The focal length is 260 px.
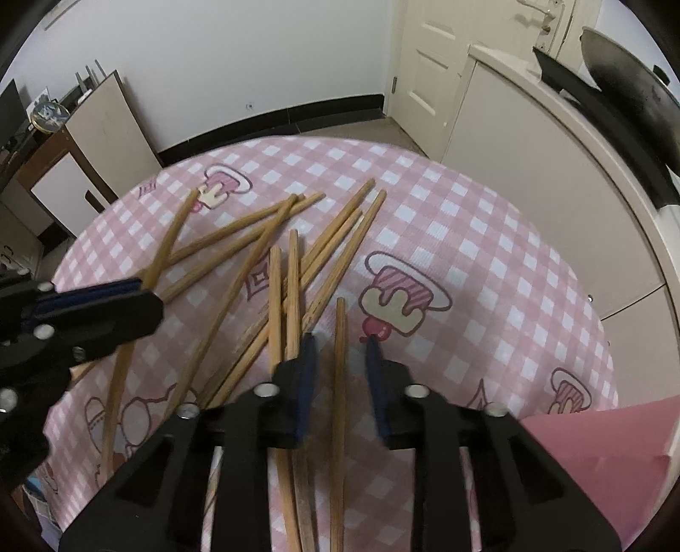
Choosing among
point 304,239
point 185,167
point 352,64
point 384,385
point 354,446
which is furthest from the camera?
point 352,64

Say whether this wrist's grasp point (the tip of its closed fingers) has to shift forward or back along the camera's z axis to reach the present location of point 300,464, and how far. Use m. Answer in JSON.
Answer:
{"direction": "back", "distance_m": 0.028}

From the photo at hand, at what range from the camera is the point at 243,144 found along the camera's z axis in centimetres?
19.6

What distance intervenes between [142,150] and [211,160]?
3.926ft

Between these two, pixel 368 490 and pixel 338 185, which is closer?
pixel 368 490

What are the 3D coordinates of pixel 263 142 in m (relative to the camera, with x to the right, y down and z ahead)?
(-0.064, -0.114, 0.196)

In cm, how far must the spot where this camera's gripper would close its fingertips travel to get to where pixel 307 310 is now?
2.7

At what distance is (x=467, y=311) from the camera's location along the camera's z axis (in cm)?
13.4

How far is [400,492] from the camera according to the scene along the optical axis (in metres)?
0.09

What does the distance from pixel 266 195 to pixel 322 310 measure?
9.0 centimetres

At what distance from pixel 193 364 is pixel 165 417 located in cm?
3.8

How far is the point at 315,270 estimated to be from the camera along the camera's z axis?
143 millimetres

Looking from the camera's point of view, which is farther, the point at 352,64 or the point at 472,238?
the point at 352,64

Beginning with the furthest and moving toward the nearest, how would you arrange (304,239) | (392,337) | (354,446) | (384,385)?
(304,239) > (392,337) > (354,446) > (384,385)

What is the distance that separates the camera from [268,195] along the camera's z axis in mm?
169

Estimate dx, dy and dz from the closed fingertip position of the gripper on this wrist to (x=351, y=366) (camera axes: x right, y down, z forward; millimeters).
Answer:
(5, 7, -6)

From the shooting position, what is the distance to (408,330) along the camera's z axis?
0.13m

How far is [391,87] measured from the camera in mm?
1171

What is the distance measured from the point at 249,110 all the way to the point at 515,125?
133.7cm

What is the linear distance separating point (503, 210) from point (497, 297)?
0.250 ft

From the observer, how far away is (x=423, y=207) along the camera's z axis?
16.6 centimetres

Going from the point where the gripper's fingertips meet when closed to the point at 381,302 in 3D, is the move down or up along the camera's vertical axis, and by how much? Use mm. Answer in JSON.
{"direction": "up", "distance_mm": 23}

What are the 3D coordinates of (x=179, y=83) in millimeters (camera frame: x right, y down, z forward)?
(-761, -925, 823)

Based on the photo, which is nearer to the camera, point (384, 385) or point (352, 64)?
point (384, 385)

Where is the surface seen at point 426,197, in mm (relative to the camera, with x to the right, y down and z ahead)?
(61, -55, 169)

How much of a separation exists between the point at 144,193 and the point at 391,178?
0.679 feet

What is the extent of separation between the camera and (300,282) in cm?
13.9
